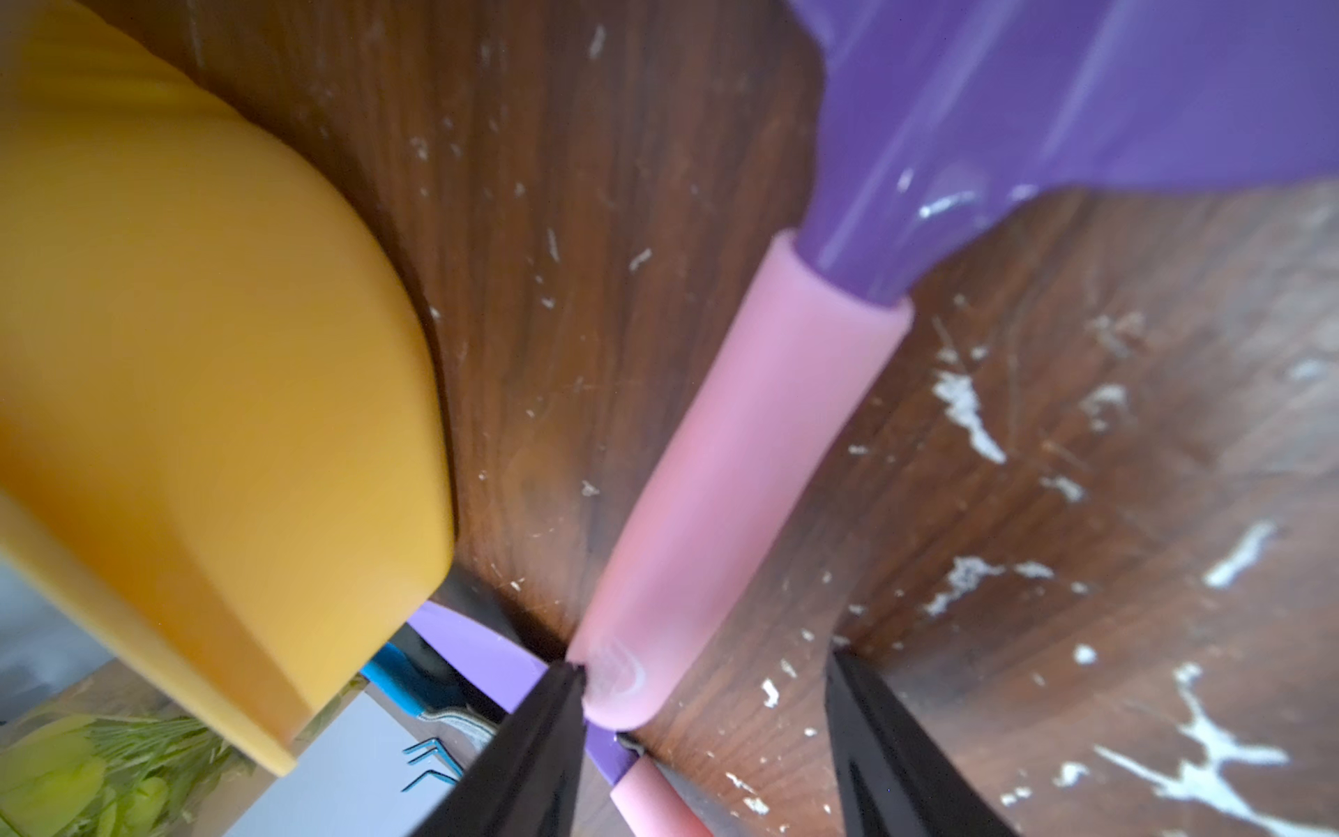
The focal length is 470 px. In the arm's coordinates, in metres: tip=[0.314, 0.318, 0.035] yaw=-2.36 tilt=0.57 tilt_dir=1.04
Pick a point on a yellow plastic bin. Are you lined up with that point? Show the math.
Yellow plastic bin: at (225, 492)
Where the gripper would land: (735, 617)
Error right in the picture ≈ -0.079 m
Error up in the picture ≈ 0.037 m
Picture right, in the arm's axes = (cos(yaw), sin(yaw)) = (cos(-2.36), sin(-2.36)) = (-0.710, -0.704)
Picture up, in the arm's axes = (-sin(yaw), cos(yaw)) = (0.704, -0.710)
Move = error right * picture right + error up * picture up = -0.079 * (-0.710, -0.704) + 0.037 * (0.704, -0.710) = (0.082, 0.029) m
New position = tip + move = (0.314, 0.318) + (0.082, 0.029) = (0.396, 0.347) m
Length of the move = sqrt(0.082^2 + 0.029^2) = 0.087 m
Lined up (within 0.02 m)? 0.087 >= 0.02, so no
